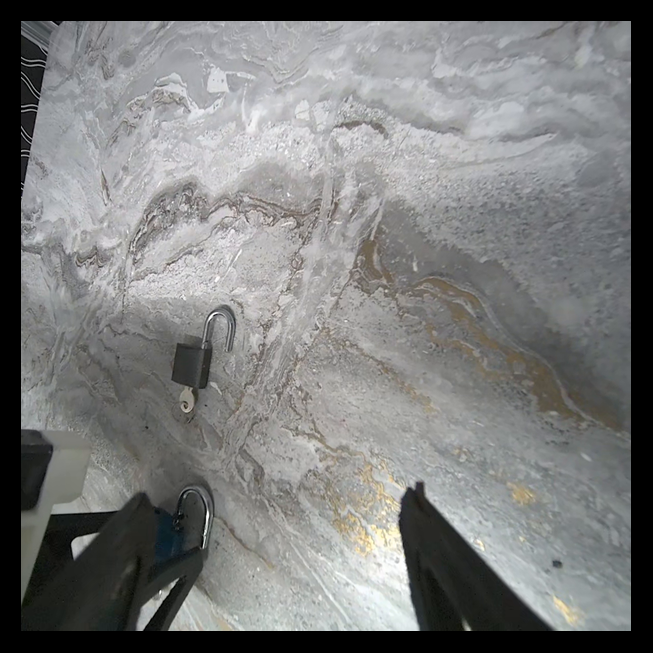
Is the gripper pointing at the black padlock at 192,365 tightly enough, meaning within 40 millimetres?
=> No.
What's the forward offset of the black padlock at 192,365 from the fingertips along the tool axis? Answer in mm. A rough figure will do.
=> 153 millimetres.
